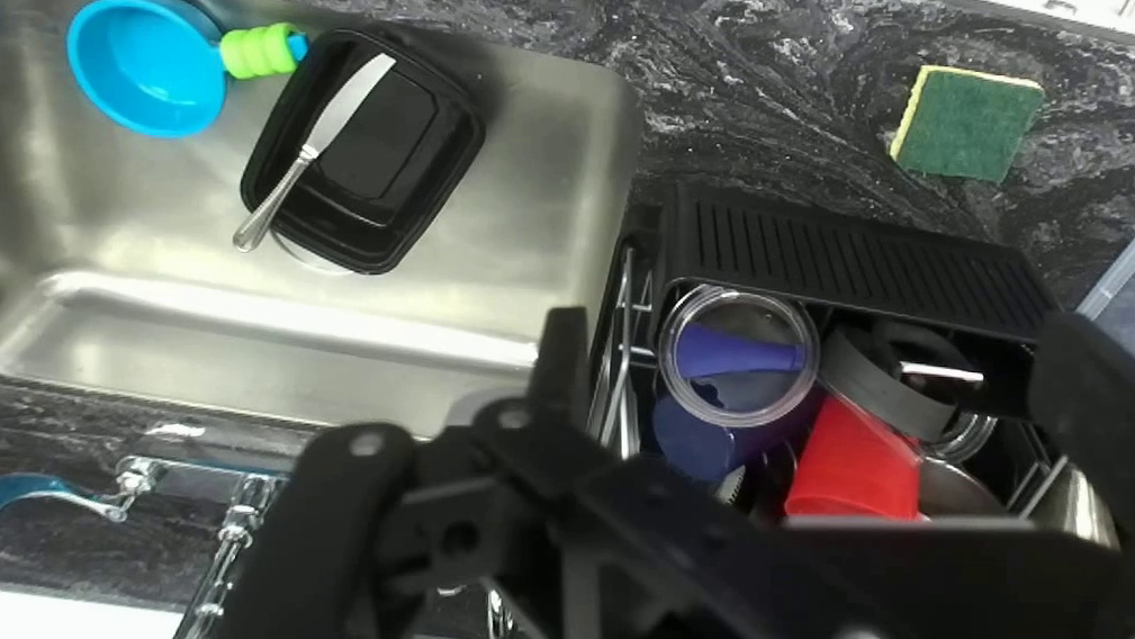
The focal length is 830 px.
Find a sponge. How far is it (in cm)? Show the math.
Location: (967, 124)
Edges: (902, 115), (1025, 135)
Apparent size = √((1025 - 902)² + (135 - 115)²) = 125 px
Real size ≈ 8.9 cm
Depth = focal length · real size / apparent size = 830 · 8.9 / 125 = 59.1 cm
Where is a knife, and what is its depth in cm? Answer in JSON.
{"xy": [322, 138], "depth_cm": 71.6}
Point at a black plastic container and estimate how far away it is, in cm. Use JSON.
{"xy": [394, 149], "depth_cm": 73.5}
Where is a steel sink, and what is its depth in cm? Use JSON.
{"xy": [541, 189], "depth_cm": 76.6}
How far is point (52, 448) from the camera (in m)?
0.736
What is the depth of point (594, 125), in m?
0.724
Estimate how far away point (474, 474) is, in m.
0.112
